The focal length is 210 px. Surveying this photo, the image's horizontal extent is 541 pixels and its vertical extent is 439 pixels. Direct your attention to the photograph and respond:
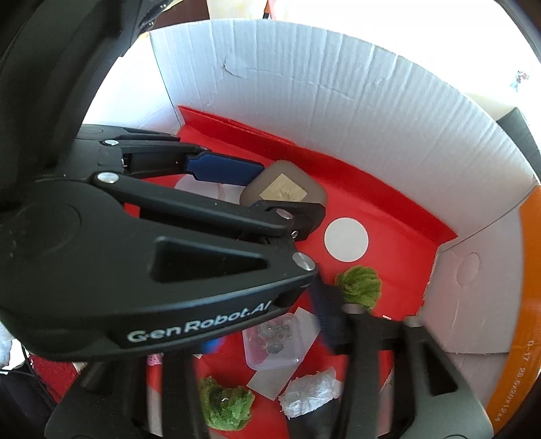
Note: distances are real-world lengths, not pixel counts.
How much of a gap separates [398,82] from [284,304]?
127 millimetres

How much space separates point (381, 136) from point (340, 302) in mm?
110

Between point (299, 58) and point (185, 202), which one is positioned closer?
point (185, 202)

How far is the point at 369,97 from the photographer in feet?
0.332

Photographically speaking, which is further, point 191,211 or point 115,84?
point 115,84

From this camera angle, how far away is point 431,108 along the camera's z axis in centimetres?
8.1

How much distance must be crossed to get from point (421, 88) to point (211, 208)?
4.90 inches

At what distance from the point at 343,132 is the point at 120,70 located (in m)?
0.214

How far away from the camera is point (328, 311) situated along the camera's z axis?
7.5 centimetres

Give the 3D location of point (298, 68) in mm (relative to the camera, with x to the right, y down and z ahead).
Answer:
(19, -95, 107)

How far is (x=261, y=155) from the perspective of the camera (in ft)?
0.634

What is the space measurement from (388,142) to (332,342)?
0.128 meters

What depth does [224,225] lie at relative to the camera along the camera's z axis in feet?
0.242

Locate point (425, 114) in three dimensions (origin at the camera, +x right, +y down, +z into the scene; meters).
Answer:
(0.094, -0.062, 0.087)

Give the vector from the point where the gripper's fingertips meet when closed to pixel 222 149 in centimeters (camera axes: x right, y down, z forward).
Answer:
(-4.8, -10.5, 7.2)

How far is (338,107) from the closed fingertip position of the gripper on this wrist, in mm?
119

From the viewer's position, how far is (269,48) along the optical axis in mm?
101

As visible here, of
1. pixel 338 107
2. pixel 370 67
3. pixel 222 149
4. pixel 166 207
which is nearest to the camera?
pixel 166 207

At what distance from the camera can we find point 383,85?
89 millimetres

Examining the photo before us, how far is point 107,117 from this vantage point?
14.0cm

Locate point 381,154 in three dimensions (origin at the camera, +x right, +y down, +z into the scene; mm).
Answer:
(82, -46, 132)

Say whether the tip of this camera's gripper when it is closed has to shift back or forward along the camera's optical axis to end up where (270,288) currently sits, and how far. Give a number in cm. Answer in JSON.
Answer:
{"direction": "back", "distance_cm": 6.9}

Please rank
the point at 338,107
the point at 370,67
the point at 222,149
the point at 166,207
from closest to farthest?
the point at 166,207 → the point at 370,67 → the point at 338,107 → the point at 222,149

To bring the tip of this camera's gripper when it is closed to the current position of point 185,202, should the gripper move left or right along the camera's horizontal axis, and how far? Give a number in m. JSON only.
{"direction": "left", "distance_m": 0.028}

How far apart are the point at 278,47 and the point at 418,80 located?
0.086 m

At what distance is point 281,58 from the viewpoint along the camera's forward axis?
0.105m

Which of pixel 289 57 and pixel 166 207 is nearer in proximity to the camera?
pixel 166 207
